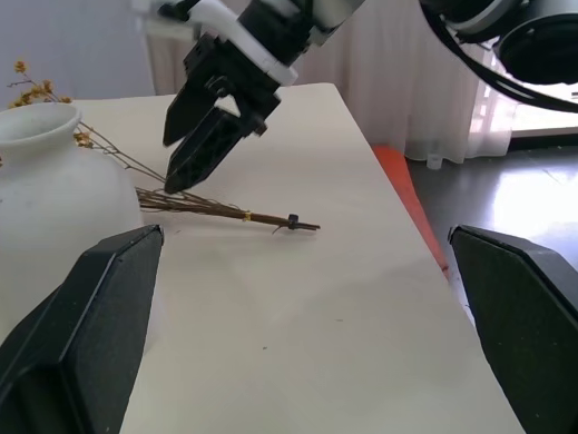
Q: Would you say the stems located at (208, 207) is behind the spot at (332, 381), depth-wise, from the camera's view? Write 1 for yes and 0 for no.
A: 1
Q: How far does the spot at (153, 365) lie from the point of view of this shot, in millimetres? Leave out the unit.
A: 255
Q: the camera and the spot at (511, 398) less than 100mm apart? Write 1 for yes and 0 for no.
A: 1
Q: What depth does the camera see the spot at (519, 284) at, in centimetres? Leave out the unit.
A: 8.0
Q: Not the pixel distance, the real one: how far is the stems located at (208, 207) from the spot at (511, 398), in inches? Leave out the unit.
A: 12.0
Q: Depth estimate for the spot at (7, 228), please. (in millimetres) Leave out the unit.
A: 194
